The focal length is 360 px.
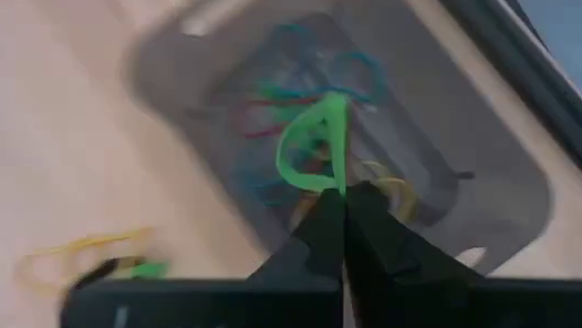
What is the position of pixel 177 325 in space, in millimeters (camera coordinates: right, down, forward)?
(-11, 16, 35)

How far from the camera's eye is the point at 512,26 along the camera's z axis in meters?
0.234

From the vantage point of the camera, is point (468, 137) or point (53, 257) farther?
point (53, 257)

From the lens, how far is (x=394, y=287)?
0.194 feet

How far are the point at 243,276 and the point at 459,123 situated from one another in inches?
7.12

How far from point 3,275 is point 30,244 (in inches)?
1.15

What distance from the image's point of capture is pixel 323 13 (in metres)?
0.248

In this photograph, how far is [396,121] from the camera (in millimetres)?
243

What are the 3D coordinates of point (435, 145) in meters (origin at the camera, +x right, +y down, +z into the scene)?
(0.097, -0.012, 0.240)

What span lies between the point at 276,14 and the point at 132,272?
208 mm

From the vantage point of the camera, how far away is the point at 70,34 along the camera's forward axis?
0.864ft

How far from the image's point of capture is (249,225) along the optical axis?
0.252 m

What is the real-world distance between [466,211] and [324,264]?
0.208 metres

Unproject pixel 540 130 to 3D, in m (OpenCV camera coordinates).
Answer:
(0.170, -0.023, 0.240)

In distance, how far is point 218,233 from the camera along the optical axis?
253 millimetres

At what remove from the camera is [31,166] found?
10.35 inches

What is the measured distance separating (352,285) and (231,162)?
0.587ft

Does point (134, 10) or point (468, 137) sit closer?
point (468, 137)

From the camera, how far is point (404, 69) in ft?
0.798

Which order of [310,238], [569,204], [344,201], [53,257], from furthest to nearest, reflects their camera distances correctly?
[53,257]
[569,204]
[344,201]
[310,238]

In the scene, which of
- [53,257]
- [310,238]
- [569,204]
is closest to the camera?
[310,238]

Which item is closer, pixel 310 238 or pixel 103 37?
pixel 310 238
